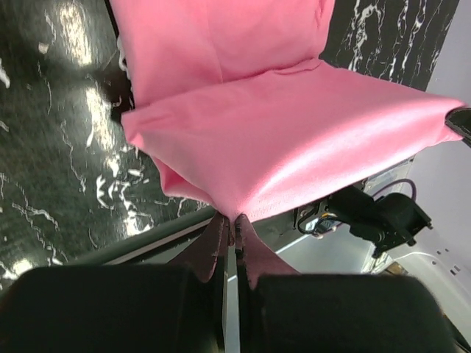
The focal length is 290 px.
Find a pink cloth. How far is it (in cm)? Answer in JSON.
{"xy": [252, 128], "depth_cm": 20.9}
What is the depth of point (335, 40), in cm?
35.7
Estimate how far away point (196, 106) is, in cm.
24.4
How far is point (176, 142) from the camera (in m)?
0.199
